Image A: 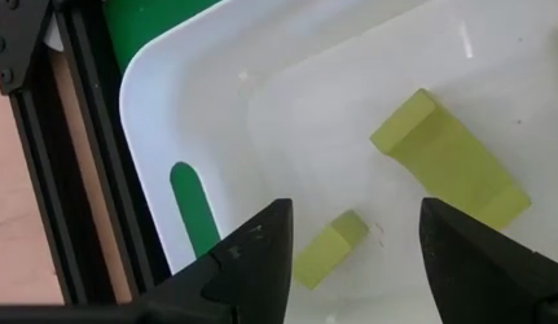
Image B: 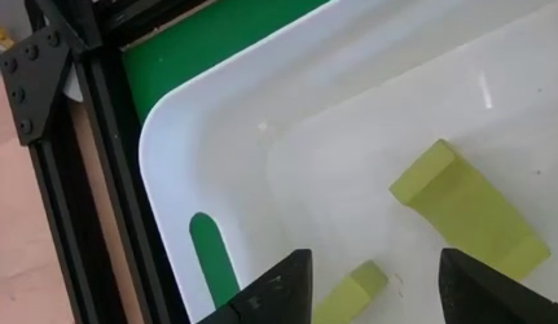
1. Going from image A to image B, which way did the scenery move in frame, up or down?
down
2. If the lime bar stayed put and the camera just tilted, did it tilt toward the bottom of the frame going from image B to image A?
yes
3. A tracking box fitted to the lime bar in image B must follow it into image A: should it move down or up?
up
